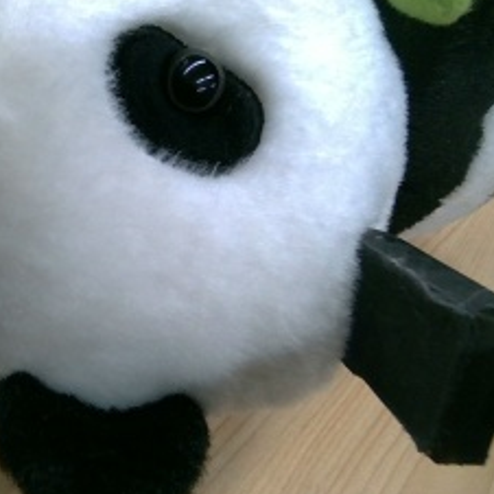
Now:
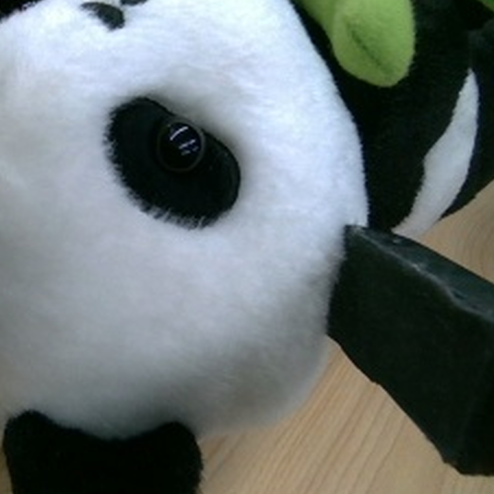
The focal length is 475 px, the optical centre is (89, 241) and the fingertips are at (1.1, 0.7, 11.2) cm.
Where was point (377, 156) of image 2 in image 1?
[425, 110]
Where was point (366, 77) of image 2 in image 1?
[419, 14]
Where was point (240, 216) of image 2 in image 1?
[261, 163]
